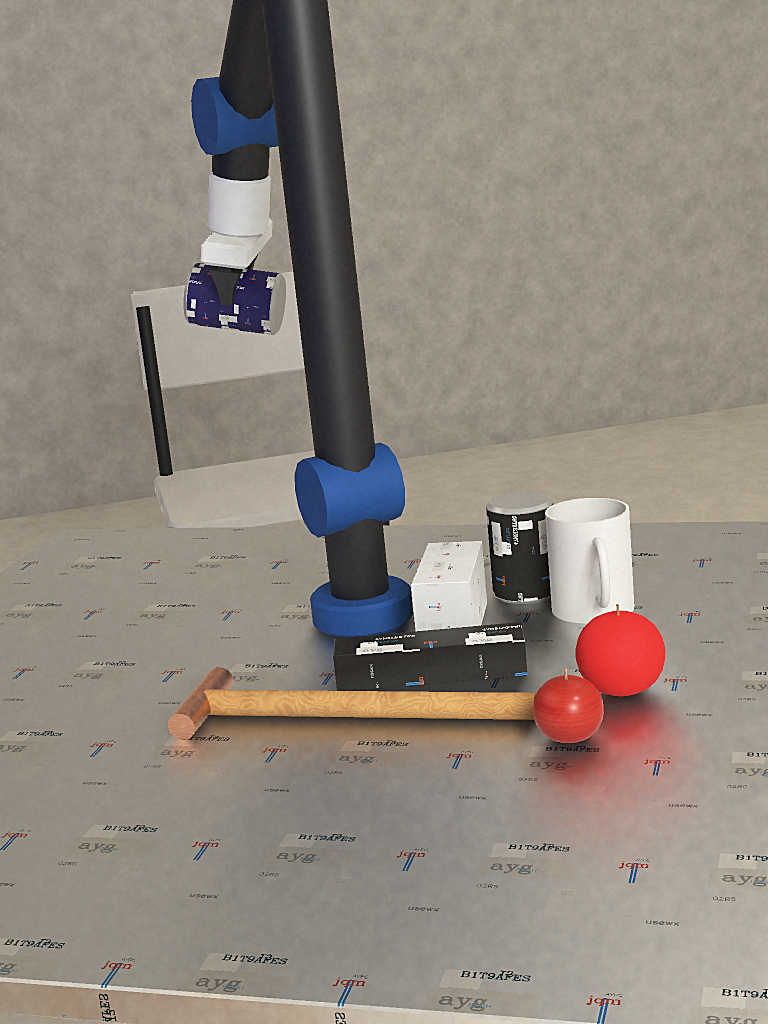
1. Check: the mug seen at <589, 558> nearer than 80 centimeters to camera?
No
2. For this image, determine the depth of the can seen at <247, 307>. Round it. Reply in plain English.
The camera is 184 centimeters from the can seen at <247, 307>.
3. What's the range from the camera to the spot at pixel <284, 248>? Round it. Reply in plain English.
The depth is 479 centimeters.
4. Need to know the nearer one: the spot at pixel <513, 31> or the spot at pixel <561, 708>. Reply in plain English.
Closer: the spot at pixel <561, 708>
